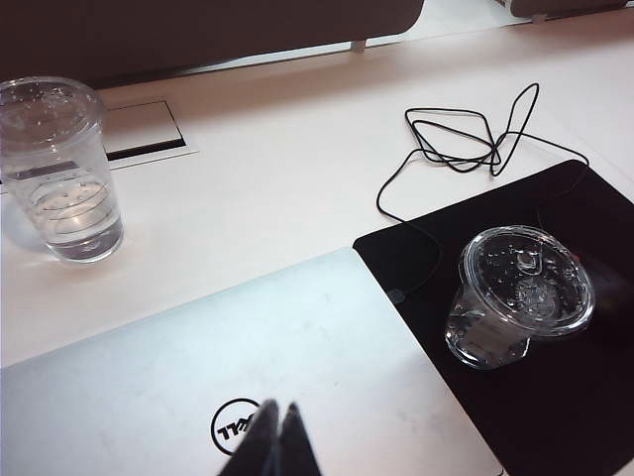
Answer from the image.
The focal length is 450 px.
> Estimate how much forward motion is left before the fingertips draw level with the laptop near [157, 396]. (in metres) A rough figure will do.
About 0.17 metres.
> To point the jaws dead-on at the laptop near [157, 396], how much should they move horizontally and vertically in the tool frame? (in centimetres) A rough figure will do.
It's 12 centimetres to the left and 19 centimetres down in the gripper's frame.
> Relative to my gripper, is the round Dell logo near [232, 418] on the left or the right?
My answer: left.
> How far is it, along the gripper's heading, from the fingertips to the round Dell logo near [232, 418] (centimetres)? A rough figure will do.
About 16 centimetres, forward only.
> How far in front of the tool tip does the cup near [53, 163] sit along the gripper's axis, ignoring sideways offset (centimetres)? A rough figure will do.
Around 24 centimetres to go.
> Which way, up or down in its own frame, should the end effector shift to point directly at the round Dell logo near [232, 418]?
Go down.
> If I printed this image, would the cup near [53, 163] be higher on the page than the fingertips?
Yes.
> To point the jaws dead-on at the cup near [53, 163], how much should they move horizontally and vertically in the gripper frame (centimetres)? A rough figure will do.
The sideways and vertical offset from the gripper's axis to the cup near [53, 163] is 19 centimetres to the left and 3 centimetres down.
